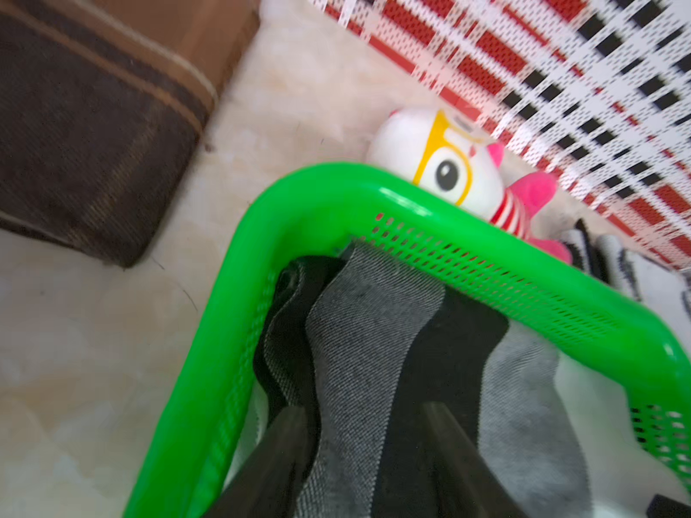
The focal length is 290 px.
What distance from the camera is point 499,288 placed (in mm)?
212

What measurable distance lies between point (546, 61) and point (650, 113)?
0.515 ft

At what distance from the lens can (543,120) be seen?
15.94 inches

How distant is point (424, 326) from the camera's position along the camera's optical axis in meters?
0.209

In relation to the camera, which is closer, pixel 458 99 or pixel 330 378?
pixel 330 378

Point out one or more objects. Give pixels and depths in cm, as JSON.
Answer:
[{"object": "checked scarf", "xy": [369, 323], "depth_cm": 19.6}, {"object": "basket", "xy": [435, 211], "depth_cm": 17.1}]

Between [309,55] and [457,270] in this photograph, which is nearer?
[457,270]

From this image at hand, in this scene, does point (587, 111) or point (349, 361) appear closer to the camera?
point (349, 361)

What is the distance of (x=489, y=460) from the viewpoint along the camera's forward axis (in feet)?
0.676

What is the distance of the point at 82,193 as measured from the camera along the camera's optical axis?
0.168 meters

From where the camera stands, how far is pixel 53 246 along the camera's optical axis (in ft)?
0.573

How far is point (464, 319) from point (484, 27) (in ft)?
1.082

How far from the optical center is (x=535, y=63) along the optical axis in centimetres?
34.8

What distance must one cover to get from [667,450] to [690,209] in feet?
1.353

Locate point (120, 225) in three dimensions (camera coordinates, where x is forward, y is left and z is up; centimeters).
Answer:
(17.3, 12.9, 1.8)

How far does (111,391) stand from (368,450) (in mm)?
149

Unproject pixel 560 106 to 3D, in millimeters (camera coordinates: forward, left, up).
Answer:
(382, -296, 196)

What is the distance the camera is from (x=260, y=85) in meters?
0.269
